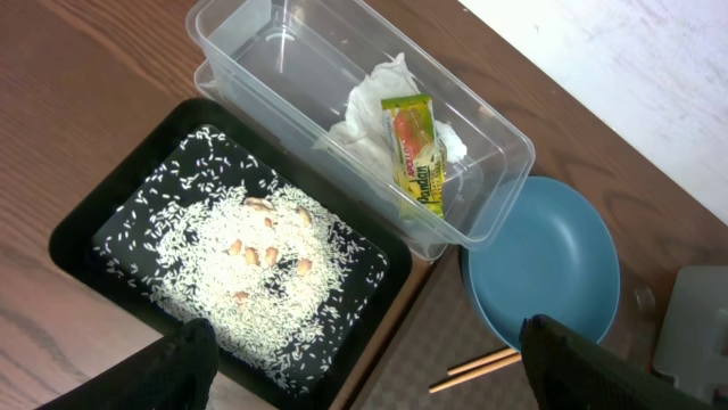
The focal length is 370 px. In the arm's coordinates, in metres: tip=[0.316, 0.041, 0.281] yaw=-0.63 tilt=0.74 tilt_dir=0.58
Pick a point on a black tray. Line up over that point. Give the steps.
Black tray: pixel (94, 222)
Spot straight below the gripper: (275, 302)
Error right in the picture ≈ -0.164 m
Error up in the picture ≈ 0.069 m
Picture right, in the arm's axes = (cos(yaw), sin(yaw)) = (cos(-0.63), sin(-0.63)) = (0.808, -0.589)
Picture up, in the arm's axes = (-sin(yaw), cos(yaw)) = (0.589, 0.808)
Move = error right × picture right + error up × picture up = -0.164 × (0.808, -0.589) + 0.069 × (0.589, 0.808) = (-0.092, 0.152) m
New position = tip + move = (0.316, 0.041) + (-0.092, 0.152) = (0.224, 0.193) m
Length of the move = √((-0.092)² + 0.152²) = 0.178 m
Lined up to begin with (within 0.02 m)? 0.178 ≥ 0.02, so no
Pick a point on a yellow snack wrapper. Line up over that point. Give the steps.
Yellow snack wrapper: pixel (418, 157)
Spot straight below the gripper: (275, 302)
Error right in the picture ≈ 0.137 m
Error up in the picture ≈ 0.152 m
Picture right, in the arm's axes = (cos(yaw), sin(yaw)) = (cos(-0.63), sin(-0.63)) = (0.808, -0.589)
Picture up, in the arm's axes = (-sin(yaw), cos(yaw)) = (0.589, 0.808)
Move = error right × picture right + error up × picture up = 0.137 × (0.808, -0.589) + 0.152 × (0.589, 0.808) = (0.200, 0.042) m
New position = tip + move = (0.316, 0.041) + (0.200, 0.042) = (0.516, 0.083) m
Length of the move = √(0.200² + 0.042²) = 0.204 m
Lined up to begin with (within 0.02 m)? 0.204 ≥ 0.02, so no
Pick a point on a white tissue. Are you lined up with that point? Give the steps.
White tissue: pixel (360, 134)
Spot straight below the gripper: (275, 302)
Error right in the picture ≈ 0.077 m
Error up in the picture ≈ 0.178 m
Picture right, in the arm's axes = (cos(yaw), sin(yaw)) = (cos(-0.63), sin(-0.63)) = (0.808, -0.589)
Picture up, in the arm's axes = (-sin(yaw), cos(yaw)) = (0.589, 0.808)
Move = error right × picture right + error up × picture up = 0.077 × (0.808, -0.589) + 0.178 × (0.589, 0.808) = (0.167, 0.098) m
New position = tip + move = (0.316, 0.041) + (0.167, 0.098) = (0.483, 0.139) m
Length of the move = √(0.167² + 0.098²) = 0.194 m
Lined up (within 0.02 m)? 0.194 ≥ 0.02, so no
